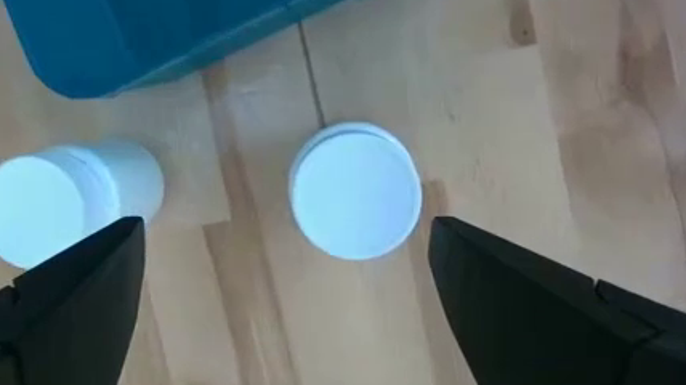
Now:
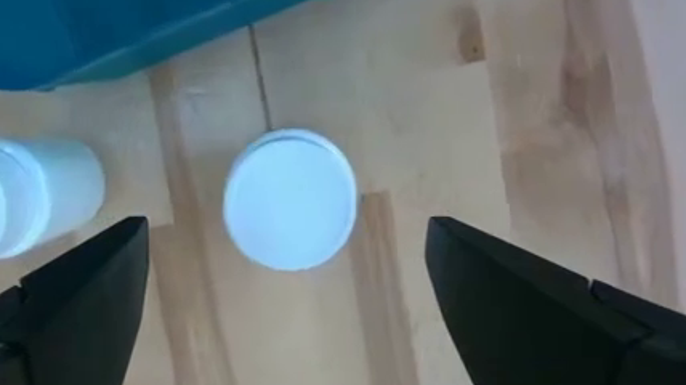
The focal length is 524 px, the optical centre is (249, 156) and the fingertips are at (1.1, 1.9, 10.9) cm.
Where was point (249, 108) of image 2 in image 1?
[301, 103]
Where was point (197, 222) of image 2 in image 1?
[254, 217]
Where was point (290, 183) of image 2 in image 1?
[357, 174]
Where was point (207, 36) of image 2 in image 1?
[257, 36]
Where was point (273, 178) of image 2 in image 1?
[338, 171]
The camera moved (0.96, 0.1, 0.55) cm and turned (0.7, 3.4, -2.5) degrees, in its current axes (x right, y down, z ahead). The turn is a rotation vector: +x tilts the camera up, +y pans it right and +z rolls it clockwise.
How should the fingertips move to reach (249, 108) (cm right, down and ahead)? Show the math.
Same point in image 1: (301, 103)
Lens distortion: small
Corrected for the turn = (301, 103) rotated by (-0.7, -3.4, 2.5) degrees = (272, 111)
Shift in x = 272 − 249 = 23 px
Pixels from centre = 272 − 249 = 23 px
Depth = (focal length × move right − pixels from centre × move ahead) ÷ shift = (524 × 0.96 − 23 × 0.55) ÷ 23 = (503.04 − 12.65) ÷ 23 = 490.39 ÷ 23 = 21.3 cm
Right of the camera = (x − centre x) × depth ÷ focal length = (249 − 249) × 21.3 ÷ 524 = 0.0 cm
Down from the camera = (y − centre y) × depth ÷ focal length = (108 − 156) × 21.3 ÷ 524 = -2.0 cm
Offset = (right, down, depth) − fingertips = (0.0, -2.0, 21.3) − (1.1, 1.9, 10.9) = (-1.1, -3.9, 10.4) cm
Between the fingers? no
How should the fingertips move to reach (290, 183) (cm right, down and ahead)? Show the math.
Same point in image 1: (357, 174)
Lens distortion: small
Corrected for the turn = (357, 174) rotated by (-0.7, -3.4, 2.5) degrees = (324, 184)
Shift in x = 324 − 290 = 34 px
Pixels from centre = 324 − 249 = 75 px
Depth = (focal length × move right − pixels from centre × move ahead) ÷ shift = (524 × 0.96 − 75 × 0.55) ÷ 34 = (503.04 − 41.25) ÷ 34 = 461.79 ÷ 34 = 13.6 cm
Right of the camera = (x − centre x) × depth ÷ focal length = (290 − 249) × 13.6 ÷ 524 = 1.1 cm
Down from the camera = (y − centre y) × depth ÷ focal length = (183 − 156) × 13.6 ÷ 524 = 0.7 cm
Offset = (right, down, depth) − fingertips = (1.1, 0.7, 13.6) − (1.1, 1.9, 10.9) = (0.0, -1.2, 2.7) cm
Between the fingers? no
